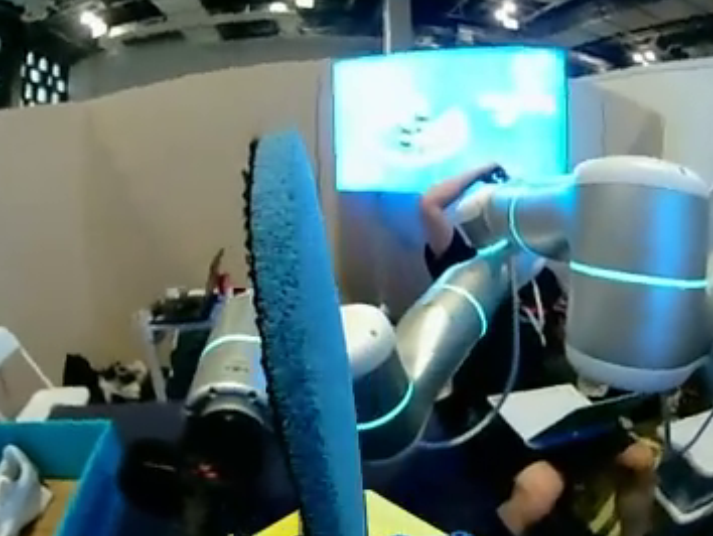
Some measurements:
<question>Find the depth of the spot at pixel 552,287. Use feet. Answer in a sentence.</question>
<answer>Seen from the camera, the spot at pixel 552,287 lies at a depth of 4.8 feet.</answer>
<question>Give me the direct distance from the spot at pixel 552,287 to the spot at pixel 13,252. Use feet. Answer in a sentence.</question>
<answer>The vector from the spot at pixel 552,287 to the spot at pixel 13,252 has a length of 8.9 feet.</answer>
<question>Which is nearer to us in this shot, the spot at pixel 154,240 or the spot at pixel 518,91? Answer in a sentence.</question>
<answer>Of the spot at pixel 518,91 and the spot at pixel 154,240, the one nearer the lens is the spot at pixel 518,91.</answer>
<question>Range to the spot at pixel 105,170? Use feet. Answer in a sentence.</question>
<answer>Along the camera's viewing axis, the spot at pixel 105,170 is 7.0 feet out.</answer>
